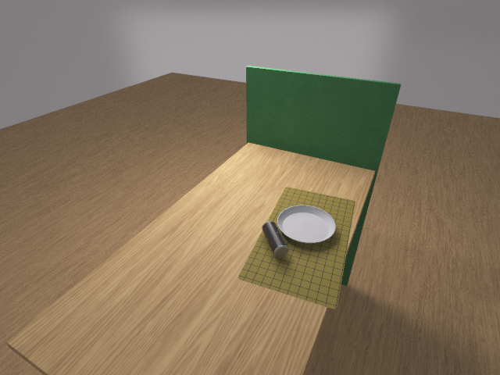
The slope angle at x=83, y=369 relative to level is 0 degrees.
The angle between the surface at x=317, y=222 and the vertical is 90 degrees.
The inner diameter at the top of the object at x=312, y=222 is 21 cm.
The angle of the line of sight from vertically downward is 56 degrees.
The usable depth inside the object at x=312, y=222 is 2 cm.
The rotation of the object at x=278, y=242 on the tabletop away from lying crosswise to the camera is 74 degrees.
